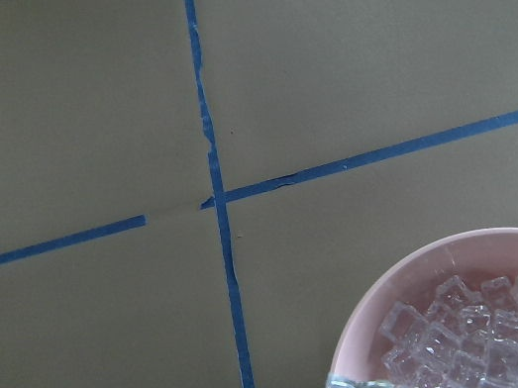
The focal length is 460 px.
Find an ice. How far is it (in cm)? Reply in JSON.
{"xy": [496, 290], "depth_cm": 30.9}
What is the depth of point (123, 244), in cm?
41.4
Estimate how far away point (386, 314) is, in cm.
30.8
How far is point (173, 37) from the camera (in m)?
0.454
